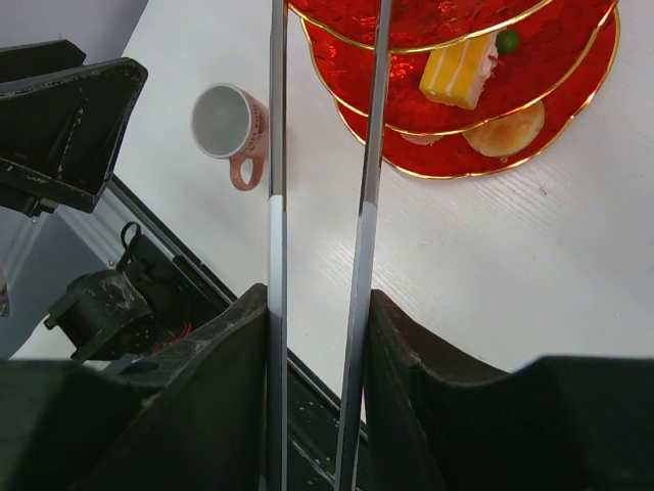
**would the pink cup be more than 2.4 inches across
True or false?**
True

